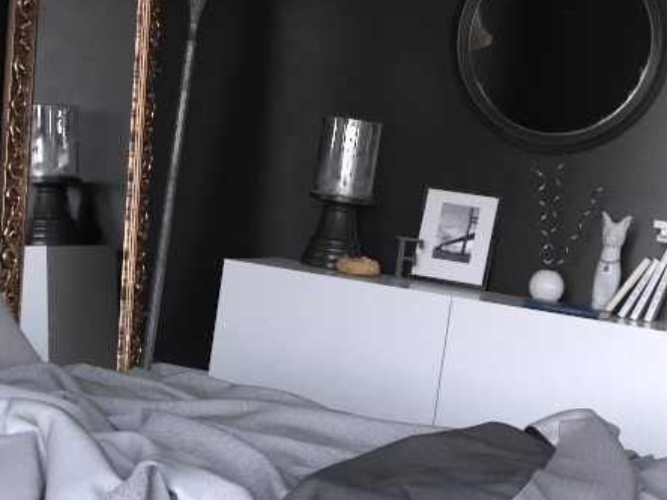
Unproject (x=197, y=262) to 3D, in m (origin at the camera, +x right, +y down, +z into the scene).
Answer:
(-0.60, 0.05, 6.00)

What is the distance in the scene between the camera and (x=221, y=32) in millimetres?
5957

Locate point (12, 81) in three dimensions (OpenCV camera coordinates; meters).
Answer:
(-1.06, -0.56, 4.51)

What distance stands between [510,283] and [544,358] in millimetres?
751

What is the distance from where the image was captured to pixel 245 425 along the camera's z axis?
2.89m

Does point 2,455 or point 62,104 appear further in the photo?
point 62,104

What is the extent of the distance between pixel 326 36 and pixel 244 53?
1.28 feet

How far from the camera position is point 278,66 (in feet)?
19.2

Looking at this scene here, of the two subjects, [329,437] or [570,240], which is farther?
[570,240]

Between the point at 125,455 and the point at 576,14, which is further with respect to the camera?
the point at 576,14

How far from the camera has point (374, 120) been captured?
5.72 m

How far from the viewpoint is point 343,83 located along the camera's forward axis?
5.76m

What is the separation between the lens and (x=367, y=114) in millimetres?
5727

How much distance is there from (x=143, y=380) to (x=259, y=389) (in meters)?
0.29

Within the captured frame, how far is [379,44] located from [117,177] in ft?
4.22

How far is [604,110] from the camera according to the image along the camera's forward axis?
5350mm

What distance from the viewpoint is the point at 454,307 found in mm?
4924

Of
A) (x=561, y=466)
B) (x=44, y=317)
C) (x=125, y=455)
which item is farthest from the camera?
(x=44, y=317)

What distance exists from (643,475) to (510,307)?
5.98 ft

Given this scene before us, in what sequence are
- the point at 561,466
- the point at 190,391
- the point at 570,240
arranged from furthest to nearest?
the point at 570,240 > the point at 190,391 > the point at 561,466

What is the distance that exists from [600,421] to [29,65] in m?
2.40

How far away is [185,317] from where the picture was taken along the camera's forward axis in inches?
237

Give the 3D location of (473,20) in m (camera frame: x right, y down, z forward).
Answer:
(0.59, -0.96, 5.53)
